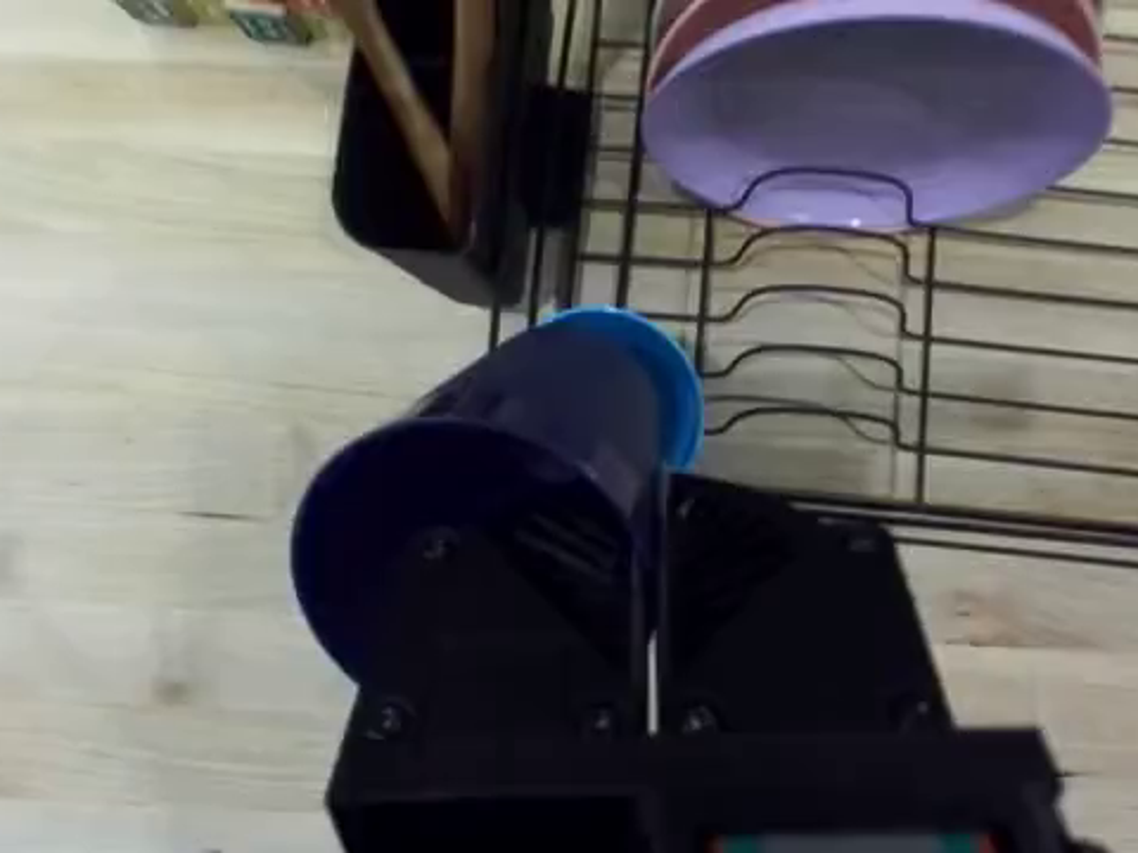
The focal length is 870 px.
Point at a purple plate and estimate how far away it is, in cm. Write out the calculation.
Position in the image: (942, 95)
Endpoints: (643, 114), (1110, 114)
Size in pixels = 1110 - 643 = 467 px
Actual size ≈ 17.0 cm
Distance from the camera = focal length × actual size / size in pixels = 870 × 17.0 / 467 = 31.7 cm
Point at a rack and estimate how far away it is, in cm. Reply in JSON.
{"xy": [1032, 382], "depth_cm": 43.0}
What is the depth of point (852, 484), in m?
0.424
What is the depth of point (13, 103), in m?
0.443
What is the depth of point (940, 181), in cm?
39.6
